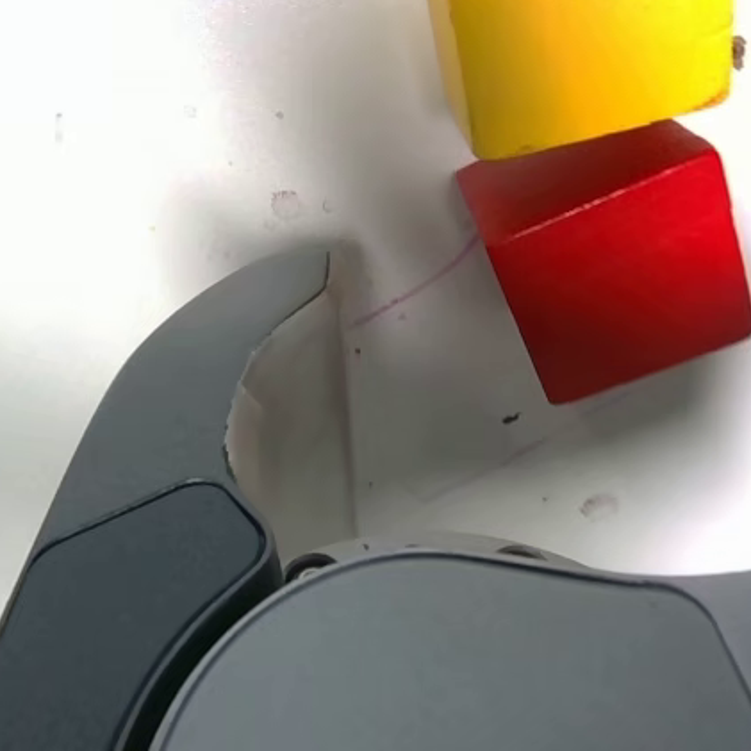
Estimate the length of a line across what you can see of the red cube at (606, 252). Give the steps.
True span: about 4.0 cm
Opposite edges: (502, 289), (729, 210)
Span in the image = sqrt((729 - 502)^2 + (289 - 210)^2) = 240 px
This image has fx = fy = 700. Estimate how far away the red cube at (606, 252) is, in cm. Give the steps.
Distance = focal length * true span / span in the image = 700 * 4.0 / 240 = 11.7 cm
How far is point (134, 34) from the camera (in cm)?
14.1
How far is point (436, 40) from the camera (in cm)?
13.7
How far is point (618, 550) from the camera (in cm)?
21.6
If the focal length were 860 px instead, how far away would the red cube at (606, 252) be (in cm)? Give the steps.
Distance = focal length * true span / span in the image = 860 * 4.0 / 240 = 14.3 cm
